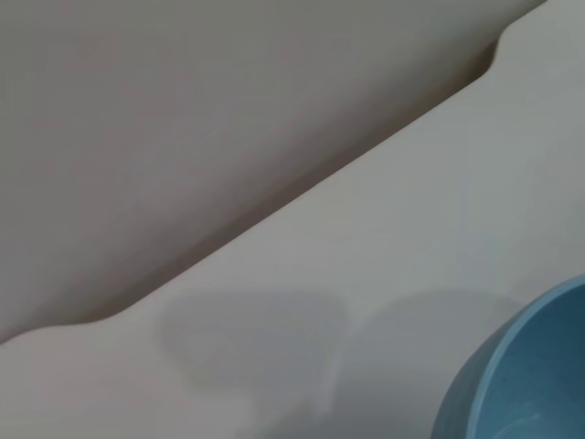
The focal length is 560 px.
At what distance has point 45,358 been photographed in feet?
1.058

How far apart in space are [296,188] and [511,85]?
0.580 feet

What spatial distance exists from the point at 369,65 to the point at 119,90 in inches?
7.15

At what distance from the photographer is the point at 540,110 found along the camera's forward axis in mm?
404

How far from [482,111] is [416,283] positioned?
0.492ft

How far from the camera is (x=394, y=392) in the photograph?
0.302m

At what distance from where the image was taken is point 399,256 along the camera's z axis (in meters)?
0.346

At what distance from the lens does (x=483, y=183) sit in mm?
372

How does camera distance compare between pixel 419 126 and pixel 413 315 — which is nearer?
pixel 413 315

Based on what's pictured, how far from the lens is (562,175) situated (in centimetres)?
37.3

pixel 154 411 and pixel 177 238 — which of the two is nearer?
pixel 154 411

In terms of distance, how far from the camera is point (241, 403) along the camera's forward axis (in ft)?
0.995

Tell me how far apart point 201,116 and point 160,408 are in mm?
160

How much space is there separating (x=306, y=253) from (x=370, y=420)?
106mm

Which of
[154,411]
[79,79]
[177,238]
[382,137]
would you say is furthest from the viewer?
[382,137]

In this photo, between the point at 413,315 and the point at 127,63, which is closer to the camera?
the point at 127,63

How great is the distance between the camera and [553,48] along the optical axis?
17.16 inches

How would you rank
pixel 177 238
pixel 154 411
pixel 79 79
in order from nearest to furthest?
pixel 79 79 < pixel 154 411 < pixel 177 238

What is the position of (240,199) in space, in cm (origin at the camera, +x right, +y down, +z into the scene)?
(-3.1, -1.5, 38.3)

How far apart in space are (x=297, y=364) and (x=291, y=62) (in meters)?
0.171

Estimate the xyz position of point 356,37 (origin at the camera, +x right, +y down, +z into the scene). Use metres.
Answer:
(0.043, -0.113, 0.343)

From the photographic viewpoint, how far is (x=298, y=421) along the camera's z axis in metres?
0.297

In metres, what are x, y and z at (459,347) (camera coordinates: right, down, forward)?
(0.097, 0.071, 0.314)
